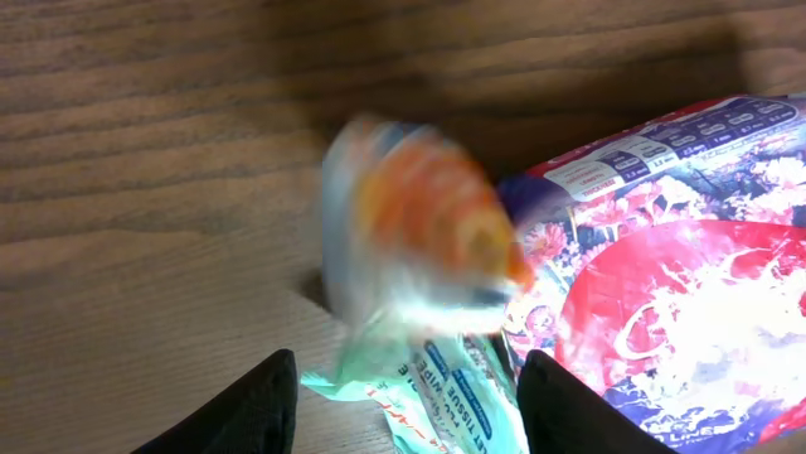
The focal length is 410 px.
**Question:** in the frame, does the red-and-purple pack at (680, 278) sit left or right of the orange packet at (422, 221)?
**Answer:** right

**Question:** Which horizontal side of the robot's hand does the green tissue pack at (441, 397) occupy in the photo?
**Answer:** right

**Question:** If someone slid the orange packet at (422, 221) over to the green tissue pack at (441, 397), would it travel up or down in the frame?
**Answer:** down

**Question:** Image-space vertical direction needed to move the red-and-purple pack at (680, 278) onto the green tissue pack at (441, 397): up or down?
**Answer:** down

